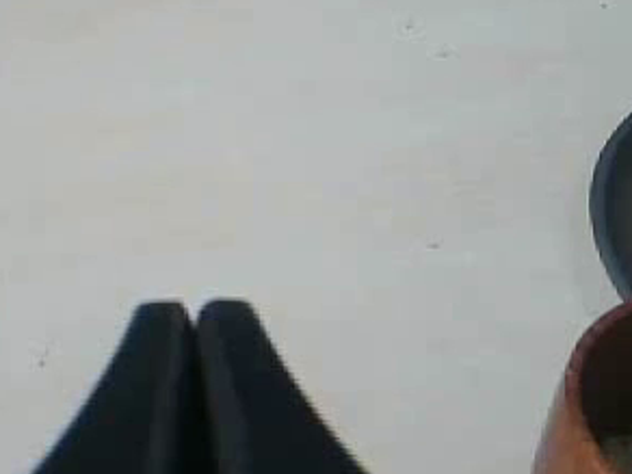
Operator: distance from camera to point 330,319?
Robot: That's 355 millimetres.
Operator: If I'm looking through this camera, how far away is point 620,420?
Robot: It's 277 millimetres away.
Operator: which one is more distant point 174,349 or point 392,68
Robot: That would be point 392,68.
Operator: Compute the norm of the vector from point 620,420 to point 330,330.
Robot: They're about 101 millimetres apart.
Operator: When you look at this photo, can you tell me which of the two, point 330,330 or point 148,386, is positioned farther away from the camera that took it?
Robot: I'd go with point 330,330.
